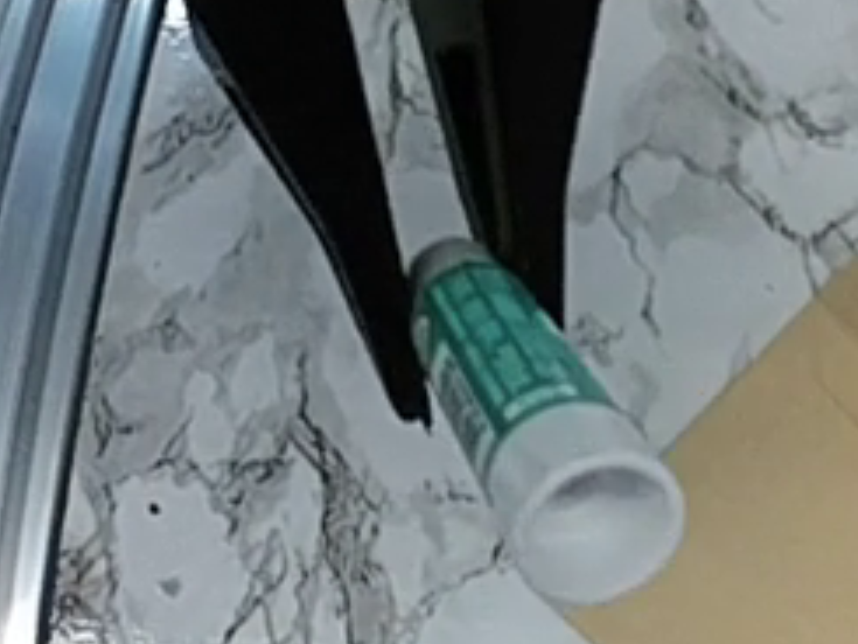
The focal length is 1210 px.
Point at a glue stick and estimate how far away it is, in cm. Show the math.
Pixel: (590, 505)
Edge pixels: (467, 450), (601, 383)
Span in the image = √((601 − 467)² + (450 − 383)²) = 150 px
Physical span ≈ 1.7 cm
Depth = focal length × physical span / span in the image = 1210 × 1.7 / 150 = 13.7 cm
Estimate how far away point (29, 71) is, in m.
0.387
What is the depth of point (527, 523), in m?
0.125
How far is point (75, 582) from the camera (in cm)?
30.8
